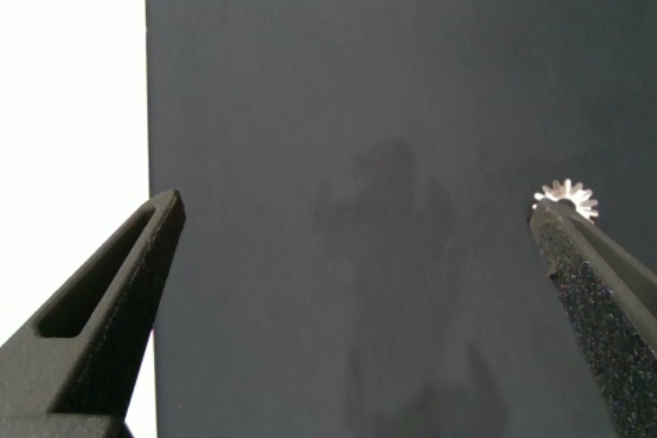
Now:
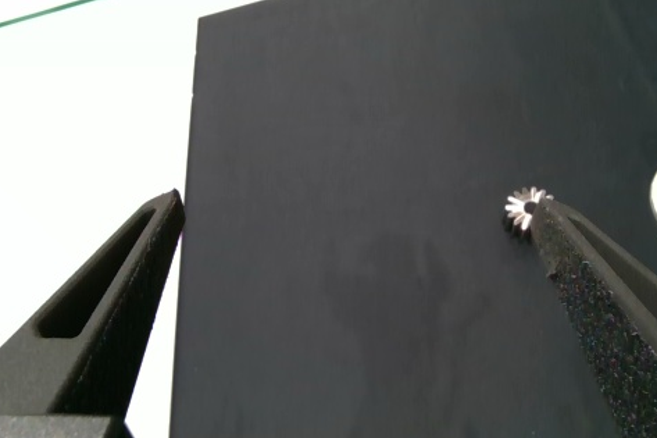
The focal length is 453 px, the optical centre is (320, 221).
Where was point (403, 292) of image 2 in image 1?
[412, 310]
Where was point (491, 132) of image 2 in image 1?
[510, 102]
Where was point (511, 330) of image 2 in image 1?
[541, 354]
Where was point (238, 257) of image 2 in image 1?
[217, 271]
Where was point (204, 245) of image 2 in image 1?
[178, 256]
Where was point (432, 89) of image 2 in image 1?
[436, 46]
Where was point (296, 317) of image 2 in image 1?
[290, 343]
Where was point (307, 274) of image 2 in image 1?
[299, 290]
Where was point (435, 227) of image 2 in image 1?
[446, 227]
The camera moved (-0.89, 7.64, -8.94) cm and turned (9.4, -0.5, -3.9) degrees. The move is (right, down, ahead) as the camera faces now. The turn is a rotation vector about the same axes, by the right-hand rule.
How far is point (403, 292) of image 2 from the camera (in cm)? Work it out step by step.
Match in image 1: (412, 310)
Lens distortion: small
Corrected for the turn = (412, 310) rotated by (-9.4, 0.5, 3.9) degrees = (412, 397)
Parallax in y = 397 - 292 = 105 px
Pixels from centre = 397 - 221 = 176 px
Depth = (focal length × move down - pixels from centre × move ahead) / parallax = (453 × 7.64 - 176 × (-8.94)) / 105 = (3460.92 - (-1573.44)) / 105 = 5034.36 / 105 = 47.9 cm
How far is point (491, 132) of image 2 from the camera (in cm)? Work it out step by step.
Match in image 1: (510, 102)
Lens distortion: small
Corrected for the turn = (510, 102) rotated by (-9.4, 0.5, 3.9) degrees = (515, 191)
Parallax in y = 191 - 132 = 59 px
Pixels from centre = 191 - 221 = -30 px
Depth = (focal length × move down - pixels from centre × move ahead) / parallax = (453 × 7.64 - (-30) × (-8.94)) / 59 = (3460.92 - 268.2) / 59 = 3192.72 / 59 = 54.1 cm
